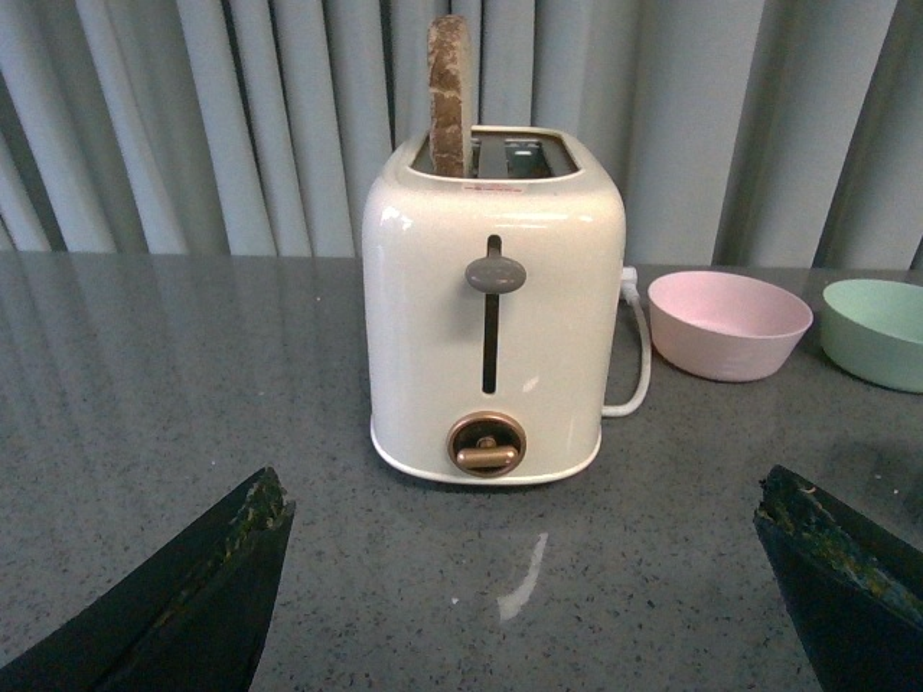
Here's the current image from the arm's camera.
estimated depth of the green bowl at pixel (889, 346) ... 15.4 inches
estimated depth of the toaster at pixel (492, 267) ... 8.9 inches
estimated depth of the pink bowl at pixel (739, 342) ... 15.2 inches
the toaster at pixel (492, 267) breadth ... 4.6 inches
